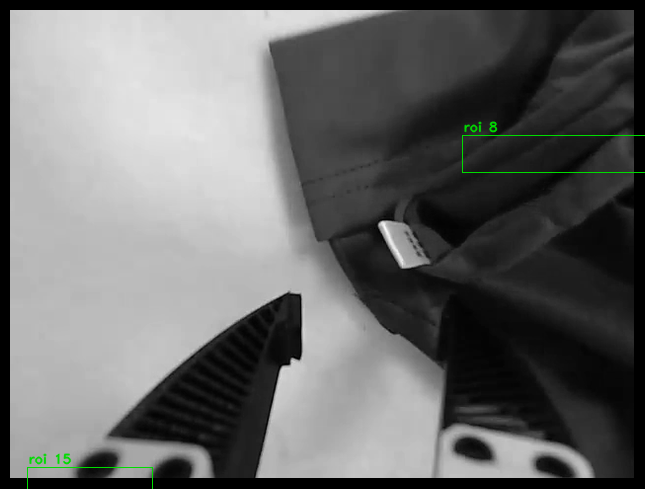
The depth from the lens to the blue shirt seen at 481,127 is 150 mm.
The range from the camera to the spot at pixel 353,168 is 149 mm.
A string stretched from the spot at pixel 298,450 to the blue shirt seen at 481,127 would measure 133 mm.
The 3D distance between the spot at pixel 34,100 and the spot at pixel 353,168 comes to 110 mm.
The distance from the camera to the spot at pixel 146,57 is 148 mm.
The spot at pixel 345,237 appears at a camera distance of 152 mm.
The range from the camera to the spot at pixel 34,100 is 151 mm.
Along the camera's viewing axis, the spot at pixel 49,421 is 166 mm out.
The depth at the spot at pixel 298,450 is 167 mm.
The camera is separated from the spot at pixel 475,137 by 150 mm.
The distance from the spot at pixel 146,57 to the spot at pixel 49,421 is 136 mm.
